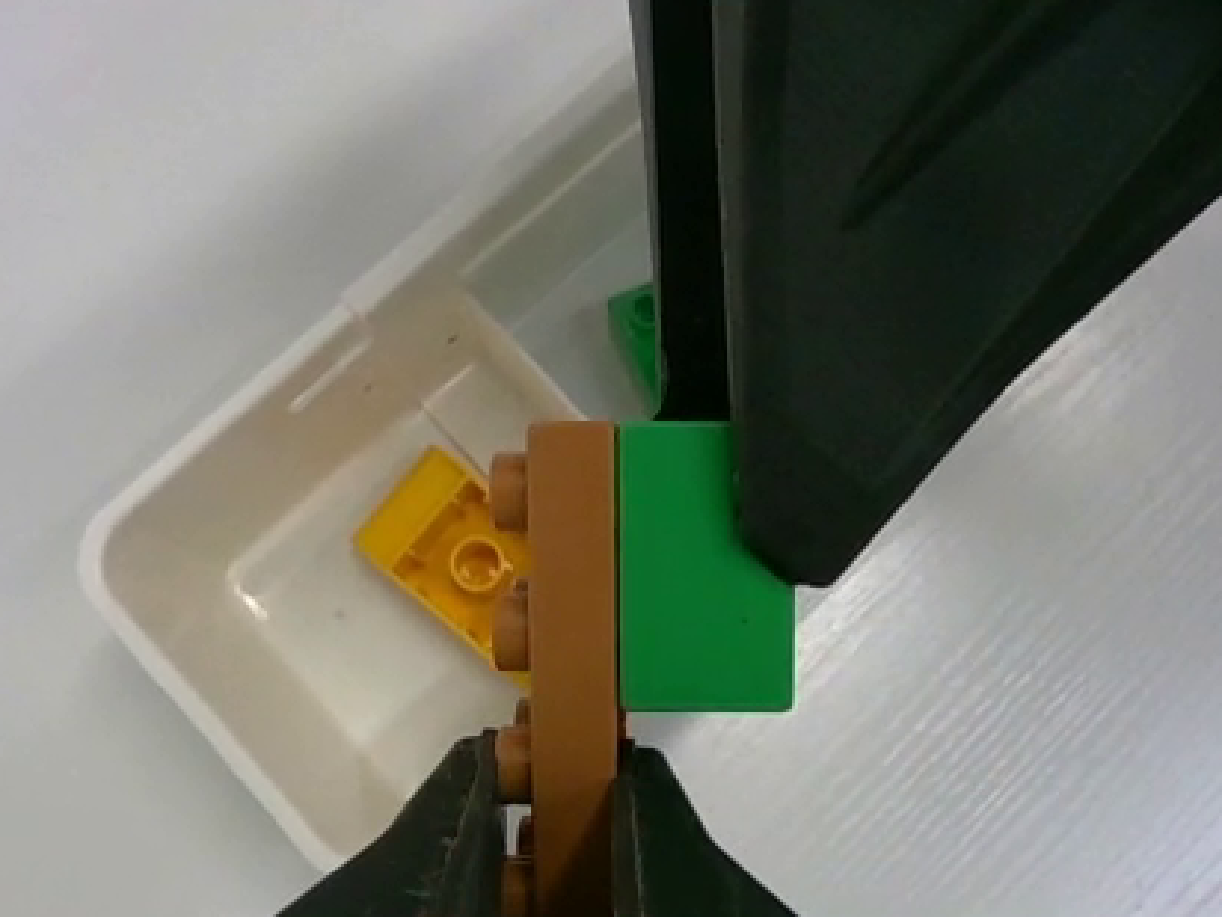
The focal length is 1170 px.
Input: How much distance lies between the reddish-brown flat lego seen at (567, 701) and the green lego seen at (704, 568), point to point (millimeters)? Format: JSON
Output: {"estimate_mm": 20}
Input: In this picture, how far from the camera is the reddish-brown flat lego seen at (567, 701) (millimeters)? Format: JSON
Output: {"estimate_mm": 125}
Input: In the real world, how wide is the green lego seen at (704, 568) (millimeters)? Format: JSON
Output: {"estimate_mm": 15}
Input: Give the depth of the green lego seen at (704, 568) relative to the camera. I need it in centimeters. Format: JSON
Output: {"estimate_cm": 12.2}
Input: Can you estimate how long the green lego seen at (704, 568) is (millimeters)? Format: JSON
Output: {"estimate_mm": 31}
